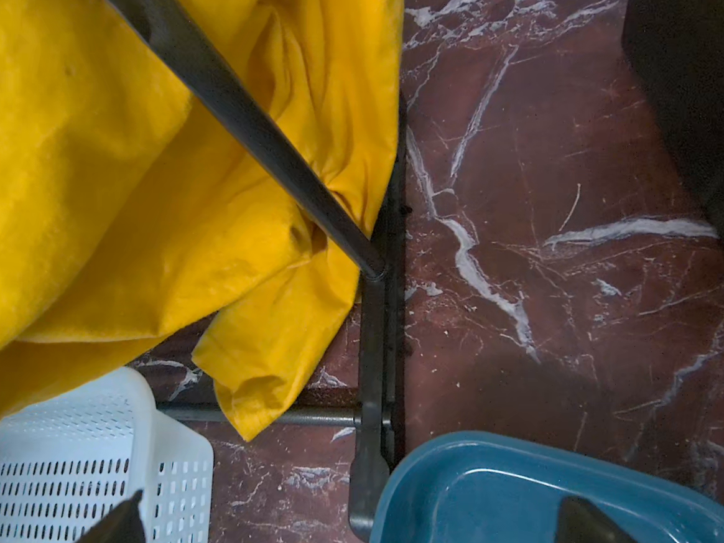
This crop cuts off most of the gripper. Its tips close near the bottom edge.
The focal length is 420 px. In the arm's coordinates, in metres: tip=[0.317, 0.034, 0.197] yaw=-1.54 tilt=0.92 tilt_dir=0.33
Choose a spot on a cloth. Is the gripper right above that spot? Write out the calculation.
Cloth: at (17, 211)
Where the gripper would land: (460, 492)
Offset right in the picture ≈ -0.080 m
Offset up in the picture ≈ 0.069 m
Picture right, in the arm's axes = (cos(yaw), sin(yaw)) = (cos(-1.54), sin(-1.54)) = (0.031, -1.000)
Picture up, in the arm's axes = (-sin(yaw), cos(yaw)) = (1.000, 0.031)
Move = offset right × picture right + offset up × picture up = -0.080 × (0.031, -1.000) + 0.069 × (1.000, 0.031) = (0.067, 0.082) m
Target = tip + move = (0.317, 0.034) + (0.067, 0.082) = (0.384, 0.116) m
Distance to move = √(0.067² + 0.082²) = 0.106 m
Lined up (within 0.02 m)? 0.106 ≥ 0.02, so no
